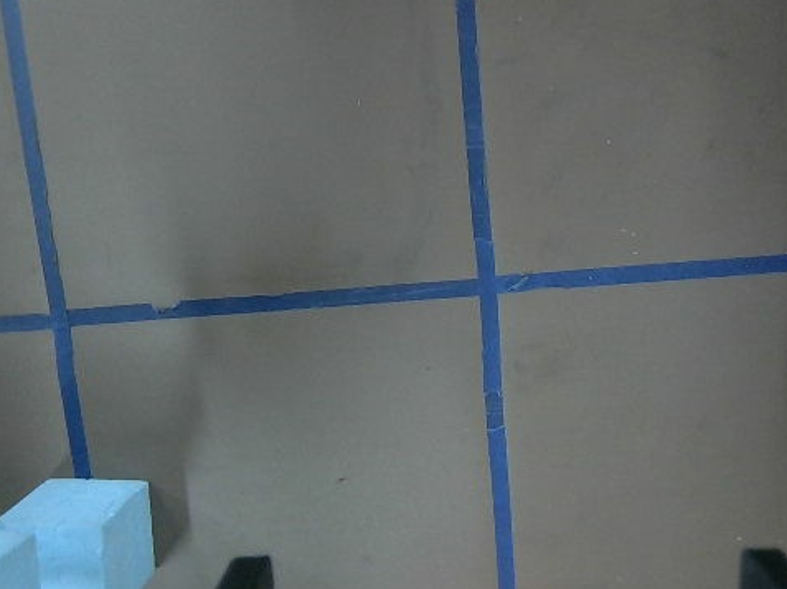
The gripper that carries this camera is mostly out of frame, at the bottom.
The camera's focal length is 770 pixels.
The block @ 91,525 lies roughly 12.3 in from the fingertips.
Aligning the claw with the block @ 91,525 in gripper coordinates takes 7.7 in to the left and 3.5 in down.
